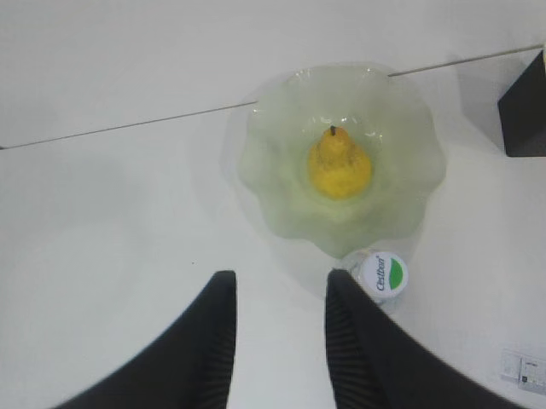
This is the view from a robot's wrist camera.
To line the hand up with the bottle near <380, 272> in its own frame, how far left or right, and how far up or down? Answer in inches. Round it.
3 inches right, 3 inches down
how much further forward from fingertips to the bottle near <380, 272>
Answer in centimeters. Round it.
About 15 centimeters
